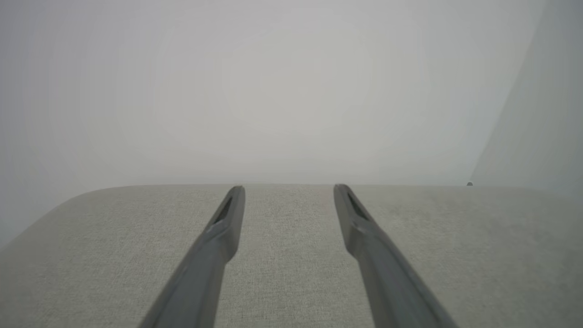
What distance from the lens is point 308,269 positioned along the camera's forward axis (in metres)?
0.249

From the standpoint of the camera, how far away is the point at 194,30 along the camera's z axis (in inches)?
16.83

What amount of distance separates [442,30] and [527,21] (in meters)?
0.219

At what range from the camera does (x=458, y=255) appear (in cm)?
27.6

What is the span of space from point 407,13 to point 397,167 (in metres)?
0.387

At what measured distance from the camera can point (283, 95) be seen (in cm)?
51.0

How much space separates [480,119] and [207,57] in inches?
29.10

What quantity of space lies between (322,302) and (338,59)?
1.503 ft

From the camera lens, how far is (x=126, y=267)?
0.239 metres

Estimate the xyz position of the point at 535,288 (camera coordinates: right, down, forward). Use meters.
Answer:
(0.281, 0.154, 0.238)

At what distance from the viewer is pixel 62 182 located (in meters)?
0.512

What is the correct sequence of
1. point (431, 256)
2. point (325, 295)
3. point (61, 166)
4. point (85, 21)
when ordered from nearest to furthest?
point (325, 295) < point (431, 256) < point (85, 21) < point (61, 166)

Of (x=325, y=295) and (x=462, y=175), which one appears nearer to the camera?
(x=325, y=295)

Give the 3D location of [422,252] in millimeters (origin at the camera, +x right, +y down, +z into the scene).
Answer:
(165, 123, 278)

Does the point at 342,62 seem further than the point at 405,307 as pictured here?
Yes

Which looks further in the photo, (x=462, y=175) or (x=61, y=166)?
(x=462, y=175)

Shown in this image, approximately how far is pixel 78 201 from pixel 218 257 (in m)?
0.450

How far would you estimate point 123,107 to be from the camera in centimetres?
46.9

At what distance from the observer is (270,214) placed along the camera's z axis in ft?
1.106

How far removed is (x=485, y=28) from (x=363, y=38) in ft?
0.998

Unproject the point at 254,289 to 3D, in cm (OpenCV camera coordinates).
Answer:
(-3.7, 13.5, 22.4)

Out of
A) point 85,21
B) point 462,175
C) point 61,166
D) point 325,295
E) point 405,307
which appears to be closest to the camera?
point 405,307

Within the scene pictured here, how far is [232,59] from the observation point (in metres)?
0.461
